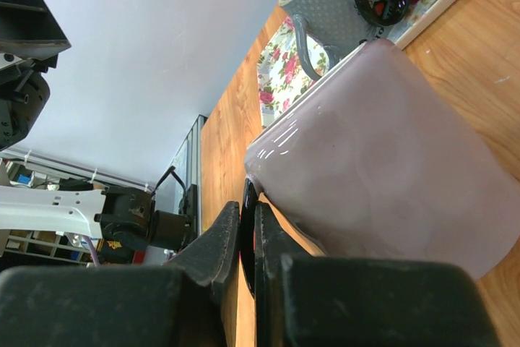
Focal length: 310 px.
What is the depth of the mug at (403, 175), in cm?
11.9
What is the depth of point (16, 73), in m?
0.216
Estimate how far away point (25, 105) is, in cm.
31.1
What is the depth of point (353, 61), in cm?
11.1
